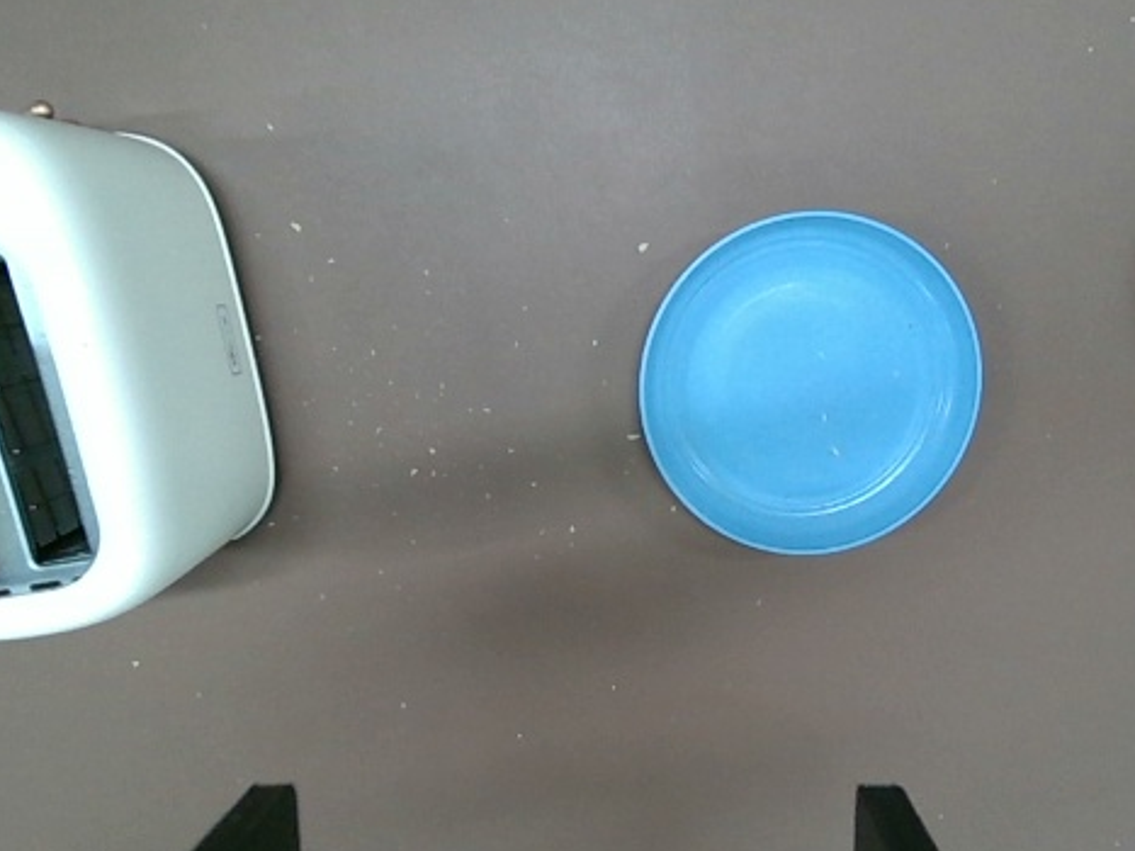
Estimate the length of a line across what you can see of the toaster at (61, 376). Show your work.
True span ≈ 21.0 cm
Opposite edges: (20, 116), (100, 618)
Span in the image = √((100 - 20)² + (618 - 116)²) = 508 px
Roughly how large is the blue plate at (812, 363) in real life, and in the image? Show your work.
True span ≈ 19.7 cm
Opposite edges: (687, 505), (931, 261)
Span in the image = √((931 - 687)² + (505 - 261)²) = 345 px
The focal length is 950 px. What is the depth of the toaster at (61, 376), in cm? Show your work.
Distance from the camera = focal length · true span / span in the image = 950 · 21.0 / 508 = 39.3 cm
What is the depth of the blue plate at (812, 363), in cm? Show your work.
Distance from the camera = focal length · true span / span in the image = 950 · 19.7 / 345 = 54.2 cm
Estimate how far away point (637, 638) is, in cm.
59.2
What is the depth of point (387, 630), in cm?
58.3
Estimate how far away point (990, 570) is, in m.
0.594
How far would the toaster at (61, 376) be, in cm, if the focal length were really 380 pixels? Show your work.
Distance from the camera = focal length · true span / span in the image = 380 · 21.0 / 508 = 15.7 cm
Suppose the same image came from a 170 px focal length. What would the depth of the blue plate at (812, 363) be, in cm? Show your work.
Distance from the camera = focal length · true span / span in the image = 170 · 19.7 / 345 = 9.7 cm
